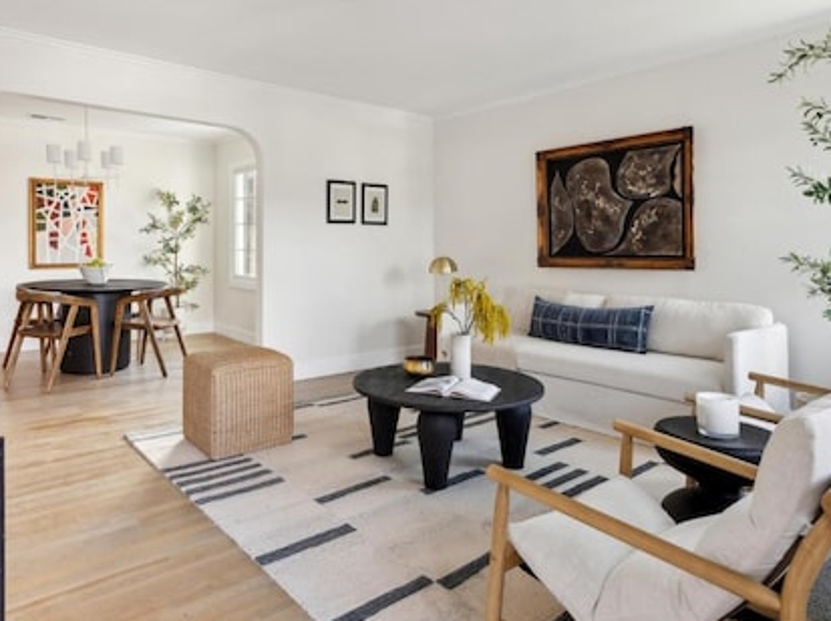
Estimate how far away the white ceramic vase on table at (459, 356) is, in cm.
308.6
